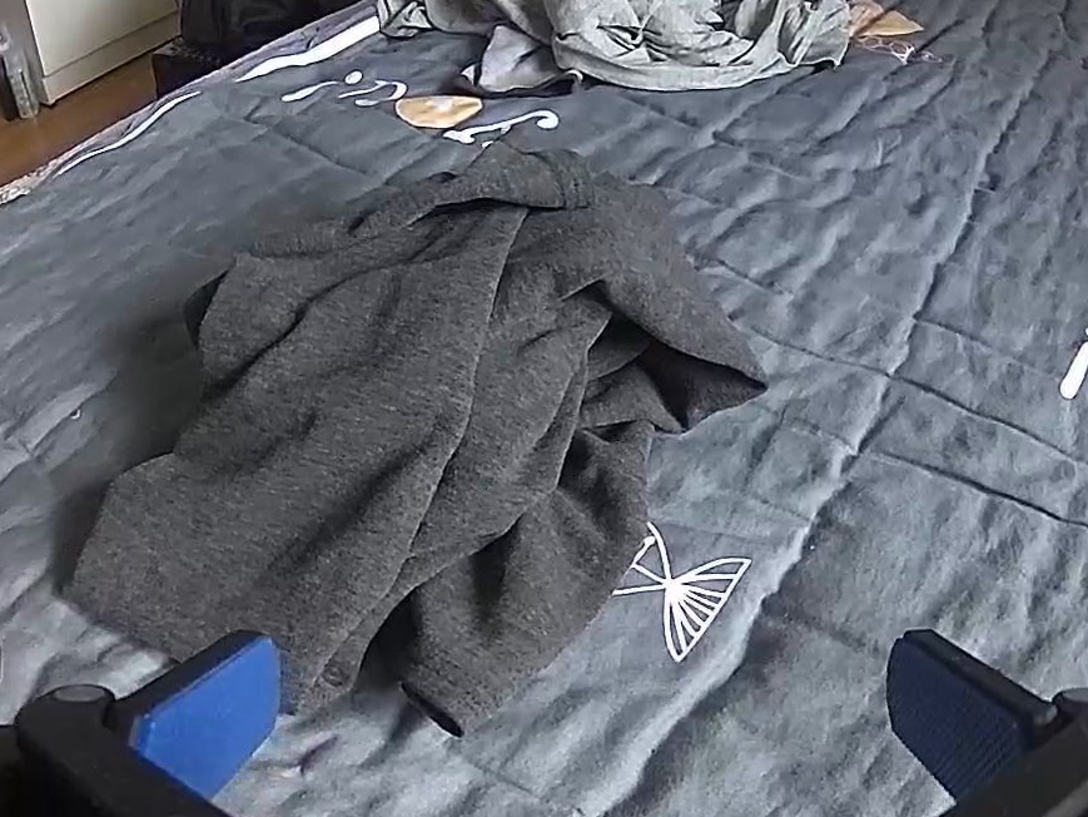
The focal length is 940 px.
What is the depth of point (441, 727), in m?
0.298
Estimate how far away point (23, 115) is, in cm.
165.6
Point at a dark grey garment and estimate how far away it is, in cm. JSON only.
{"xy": [443, 372], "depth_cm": 33.4}
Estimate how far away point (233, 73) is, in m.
0.675
